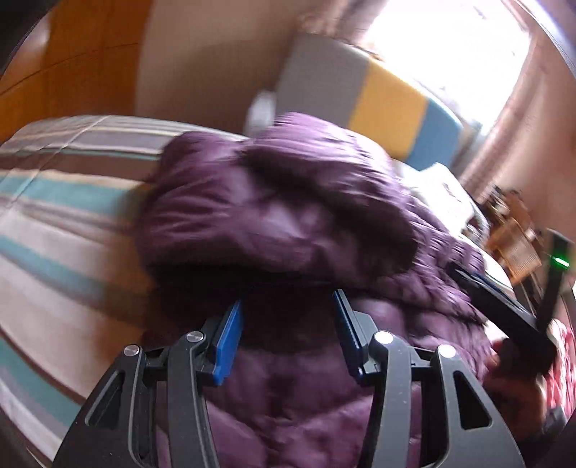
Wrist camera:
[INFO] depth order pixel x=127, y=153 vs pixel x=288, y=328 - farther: Pixel x=127, y=153
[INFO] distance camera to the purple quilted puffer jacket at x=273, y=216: 119 millimeters
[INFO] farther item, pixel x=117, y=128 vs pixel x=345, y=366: Pixel x=117, y=128
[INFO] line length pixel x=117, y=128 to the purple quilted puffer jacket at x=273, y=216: 373 millimeters
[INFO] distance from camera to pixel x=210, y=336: 81 millimeters
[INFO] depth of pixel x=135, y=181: 201 millimeters
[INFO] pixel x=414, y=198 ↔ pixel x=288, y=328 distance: 334 millimeters
